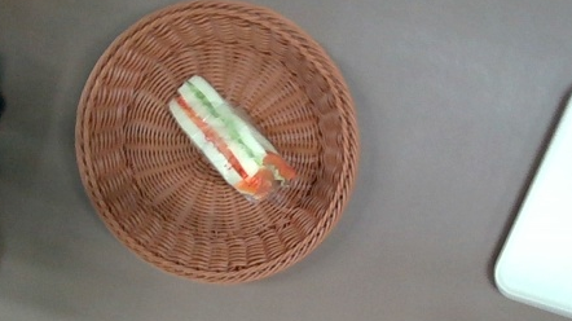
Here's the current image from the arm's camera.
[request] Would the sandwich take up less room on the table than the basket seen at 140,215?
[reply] yes
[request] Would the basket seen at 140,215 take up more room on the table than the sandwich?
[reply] yes
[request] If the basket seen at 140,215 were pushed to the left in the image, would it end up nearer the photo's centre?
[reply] no
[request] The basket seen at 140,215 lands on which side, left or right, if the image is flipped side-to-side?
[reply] right
